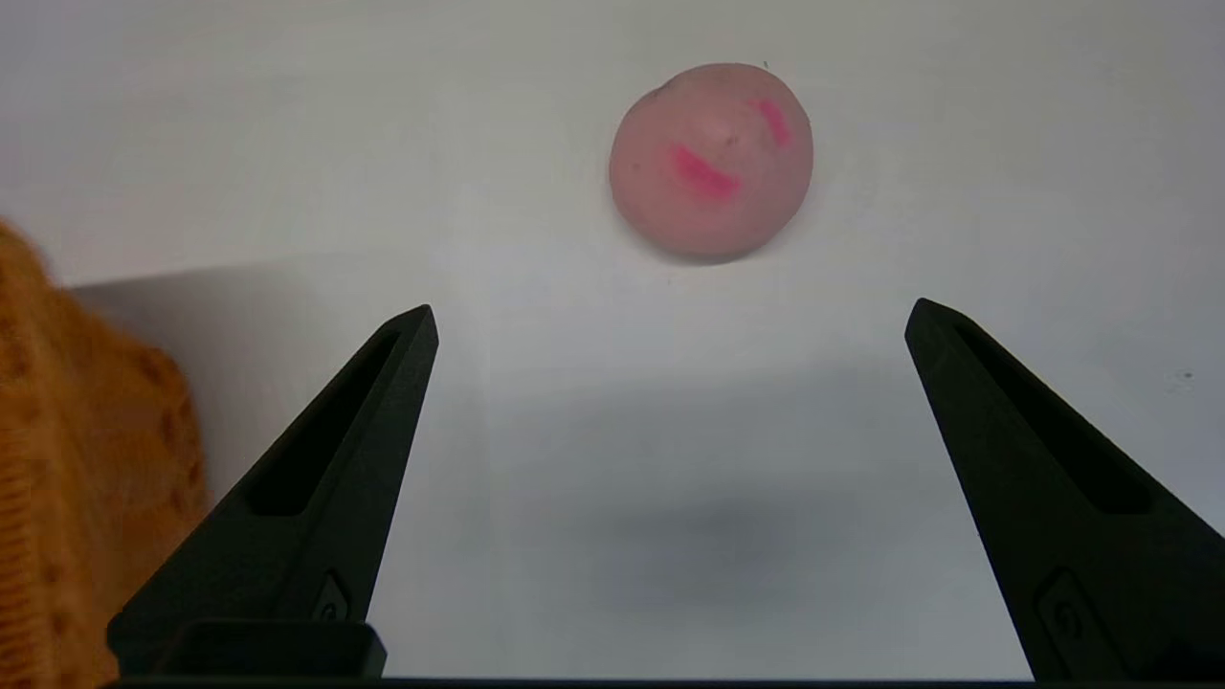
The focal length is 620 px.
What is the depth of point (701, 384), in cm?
23.1
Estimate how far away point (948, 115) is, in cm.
23.2
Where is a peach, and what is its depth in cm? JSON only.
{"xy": [710, 159], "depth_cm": 18.9}
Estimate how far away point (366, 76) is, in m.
0.24
